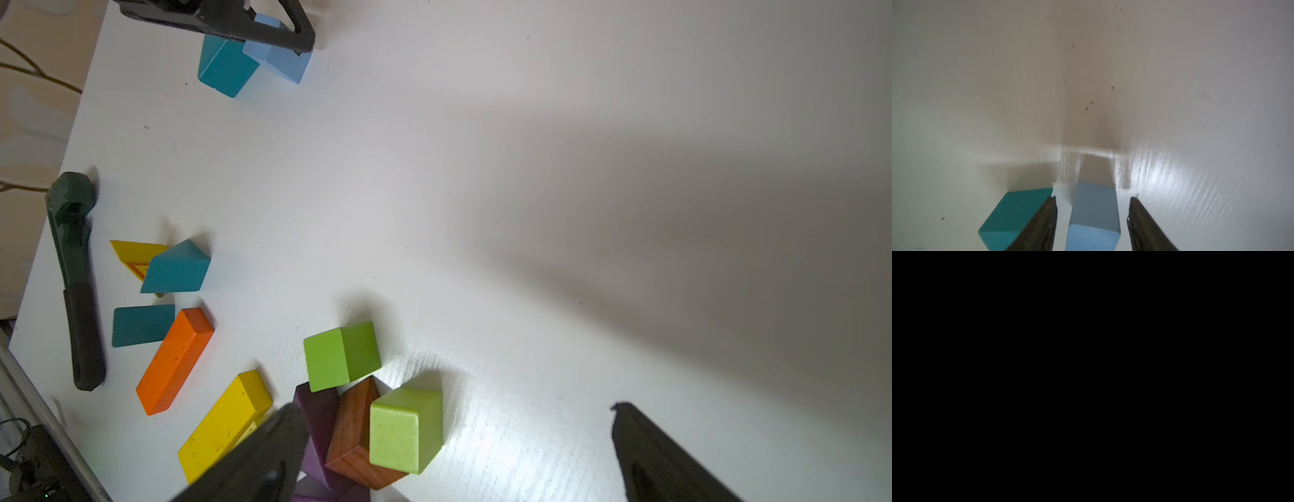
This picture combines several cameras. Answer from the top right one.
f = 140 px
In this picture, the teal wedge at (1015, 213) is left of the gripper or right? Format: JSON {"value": "left"}
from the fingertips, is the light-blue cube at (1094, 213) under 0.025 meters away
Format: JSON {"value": true}
